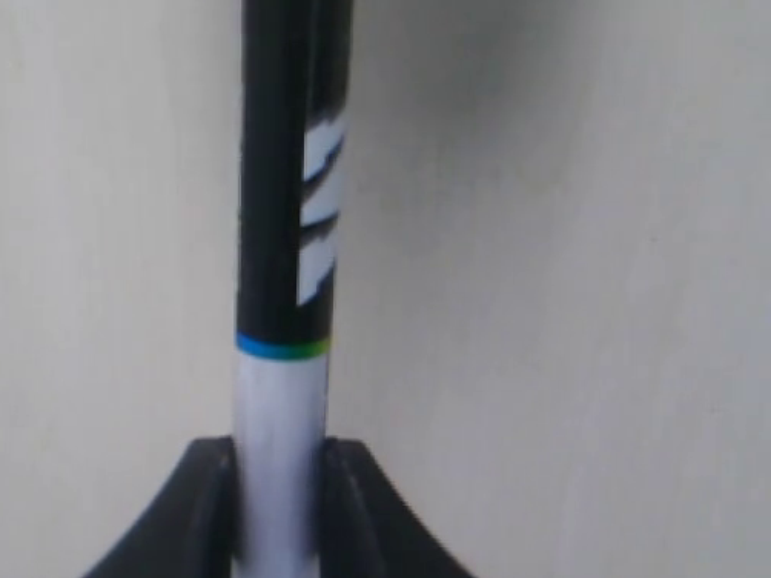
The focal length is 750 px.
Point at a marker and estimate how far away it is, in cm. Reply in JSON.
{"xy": [287, 268], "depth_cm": 10.1}
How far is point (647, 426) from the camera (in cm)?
13.9
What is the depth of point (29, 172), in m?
0.181
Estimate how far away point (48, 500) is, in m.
0.201
